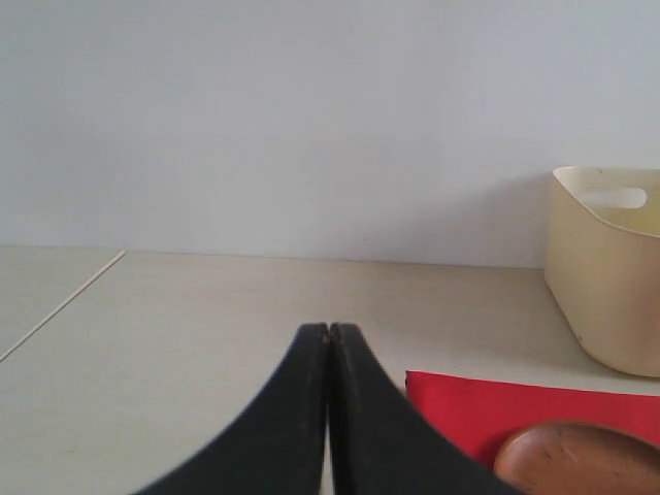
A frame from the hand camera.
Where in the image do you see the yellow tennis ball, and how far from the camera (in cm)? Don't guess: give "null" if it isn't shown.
null
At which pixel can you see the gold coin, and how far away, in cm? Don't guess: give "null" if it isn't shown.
null
How far off is the spot at pixel (646, 413) from whoever took this picture?
~35.5 centimeters
Depth-wise, the spot at pixel (420, 357) or the spot at pixel (155, 28): which comes first?
the spot at pixel (420, 357)
